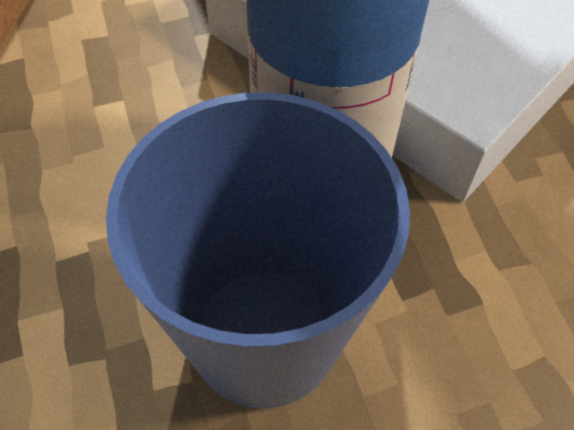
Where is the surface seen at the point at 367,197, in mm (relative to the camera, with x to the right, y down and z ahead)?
(25, -5, 199)

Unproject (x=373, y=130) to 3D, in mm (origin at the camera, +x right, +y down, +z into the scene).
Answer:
(30, -29, 223)

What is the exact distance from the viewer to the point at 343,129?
0.19 meters

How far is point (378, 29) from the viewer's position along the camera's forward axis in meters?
0.19

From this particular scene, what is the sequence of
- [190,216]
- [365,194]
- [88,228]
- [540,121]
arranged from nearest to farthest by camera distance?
1. [365,194]
2. [190,216]
3. [88,228]
4. [540,121]

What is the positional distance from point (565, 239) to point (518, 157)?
47mm

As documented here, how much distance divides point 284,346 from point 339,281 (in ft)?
0.27

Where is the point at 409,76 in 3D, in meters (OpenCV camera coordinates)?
(0.041, -0.047, 0.218)

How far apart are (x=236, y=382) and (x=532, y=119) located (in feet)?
0.63

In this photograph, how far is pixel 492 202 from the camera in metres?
0.29

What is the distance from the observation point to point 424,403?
9.52 inches

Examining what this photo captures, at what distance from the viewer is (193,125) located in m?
0.20

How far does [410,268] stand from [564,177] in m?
0.09

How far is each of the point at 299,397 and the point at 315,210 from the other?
0.07 m

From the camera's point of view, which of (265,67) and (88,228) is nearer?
(265,67)

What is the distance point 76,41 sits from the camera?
0.34 meters

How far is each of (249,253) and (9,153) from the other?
133 mm

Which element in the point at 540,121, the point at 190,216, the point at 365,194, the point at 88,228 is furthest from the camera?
the point at 540,121

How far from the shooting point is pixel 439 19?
0.991 feet

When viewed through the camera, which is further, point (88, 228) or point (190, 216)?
point (88, 228)

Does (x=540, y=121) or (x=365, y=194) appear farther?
(x=540, y=121)

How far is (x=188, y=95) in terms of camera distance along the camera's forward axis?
1.067ft

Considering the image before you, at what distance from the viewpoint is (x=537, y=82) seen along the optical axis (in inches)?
11.04
